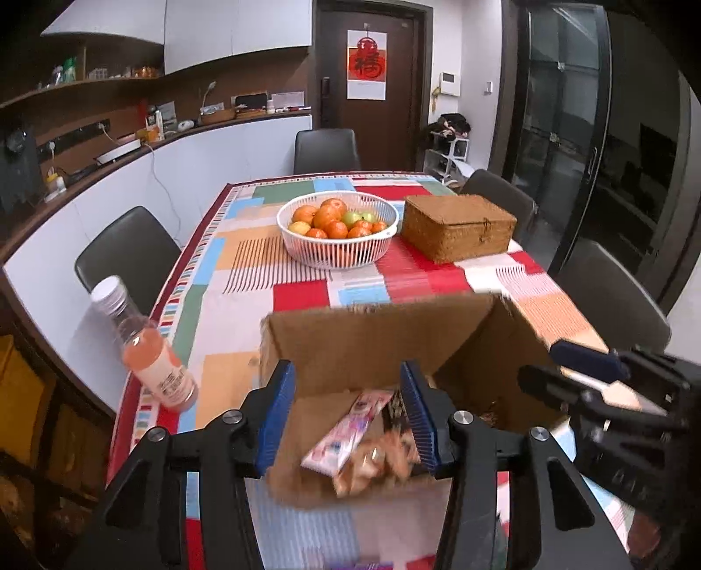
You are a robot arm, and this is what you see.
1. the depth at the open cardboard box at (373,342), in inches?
10.1
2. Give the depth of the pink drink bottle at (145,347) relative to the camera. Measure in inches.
8.8
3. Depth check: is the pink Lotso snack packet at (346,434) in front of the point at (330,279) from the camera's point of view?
Yes.
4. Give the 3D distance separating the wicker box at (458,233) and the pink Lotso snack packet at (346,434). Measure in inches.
17.0
